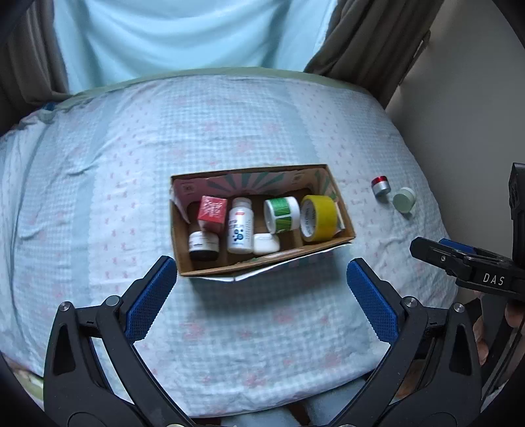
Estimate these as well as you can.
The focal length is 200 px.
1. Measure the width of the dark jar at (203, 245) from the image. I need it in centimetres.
About 5.5 centimetres.
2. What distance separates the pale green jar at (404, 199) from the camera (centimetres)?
The pale green jar at (404, 199) sits about 48.8 centimetres away.
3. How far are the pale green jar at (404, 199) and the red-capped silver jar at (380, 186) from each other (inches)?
approx 3.7 inches
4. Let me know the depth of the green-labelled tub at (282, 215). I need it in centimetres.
It's roughly 37.6 centimetres from the lens.
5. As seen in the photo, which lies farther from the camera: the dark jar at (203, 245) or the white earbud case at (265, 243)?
The white earbud case, by depth.
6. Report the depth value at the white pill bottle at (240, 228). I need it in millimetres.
That's 367 millimetres.
